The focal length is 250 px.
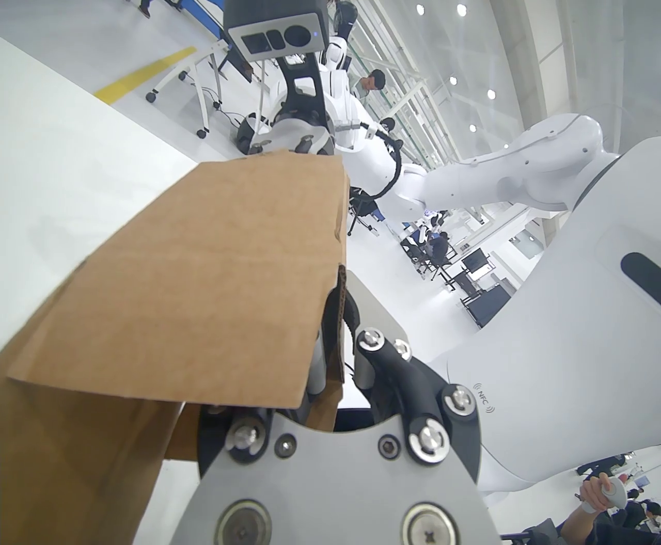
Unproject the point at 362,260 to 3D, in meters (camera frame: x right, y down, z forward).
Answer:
(0.347, -0.161, 3.280)

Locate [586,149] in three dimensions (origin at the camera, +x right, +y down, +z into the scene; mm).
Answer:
(329, -162, 296)

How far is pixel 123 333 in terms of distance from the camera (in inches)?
2.41

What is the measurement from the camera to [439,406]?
7.3cm

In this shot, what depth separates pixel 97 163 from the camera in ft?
1.035

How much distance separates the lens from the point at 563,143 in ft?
1.035

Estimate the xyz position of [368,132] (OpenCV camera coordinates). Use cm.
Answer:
(3.8, -17.1, 29.8)

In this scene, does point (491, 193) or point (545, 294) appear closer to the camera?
point (545, 294)

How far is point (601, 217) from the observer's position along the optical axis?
0.781 ft

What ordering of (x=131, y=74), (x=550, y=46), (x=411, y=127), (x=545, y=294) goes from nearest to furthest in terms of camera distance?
1. (x=545, y=294)
2. (x=131, y=74)
3. (x=550, y=46)
4. (x=411, y=127)

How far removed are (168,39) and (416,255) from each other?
16.514ft

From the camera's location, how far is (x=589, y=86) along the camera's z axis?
3.278m

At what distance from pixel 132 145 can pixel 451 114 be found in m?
6.688

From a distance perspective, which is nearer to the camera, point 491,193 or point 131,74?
point 491,193

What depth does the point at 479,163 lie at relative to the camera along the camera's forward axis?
406 mm

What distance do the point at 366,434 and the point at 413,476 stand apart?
13 mm

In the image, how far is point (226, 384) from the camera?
5.7cm

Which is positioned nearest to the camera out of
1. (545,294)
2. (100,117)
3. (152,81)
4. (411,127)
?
(545,294)

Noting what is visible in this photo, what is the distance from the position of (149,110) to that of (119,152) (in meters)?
1.828

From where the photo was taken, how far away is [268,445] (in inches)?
2.26

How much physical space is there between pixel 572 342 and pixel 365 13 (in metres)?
6.464

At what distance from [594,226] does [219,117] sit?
3.071 meters

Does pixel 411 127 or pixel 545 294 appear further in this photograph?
pixel 411 127
